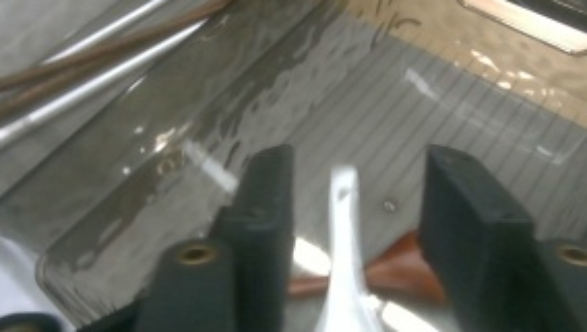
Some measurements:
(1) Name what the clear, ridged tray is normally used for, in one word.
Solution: Storage
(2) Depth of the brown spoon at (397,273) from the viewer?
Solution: about 0.214 m
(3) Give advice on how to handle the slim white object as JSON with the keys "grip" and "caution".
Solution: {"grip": "close the fingers gently on its sides", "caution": "avoid knocking the reddish-brown object beside it"}
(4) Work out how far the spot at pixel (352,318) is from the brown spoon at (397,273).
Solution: about 0.030 m
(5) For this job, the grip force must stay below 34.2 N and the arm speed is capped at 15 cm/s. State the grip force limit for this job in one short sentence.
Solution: The grip force must stay below 34.2 N.
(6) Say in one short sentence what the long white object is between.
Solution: The long white object is between the two dark gripper fingers.
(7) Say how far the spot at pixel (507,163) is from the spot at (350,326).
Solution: about 0.127 m
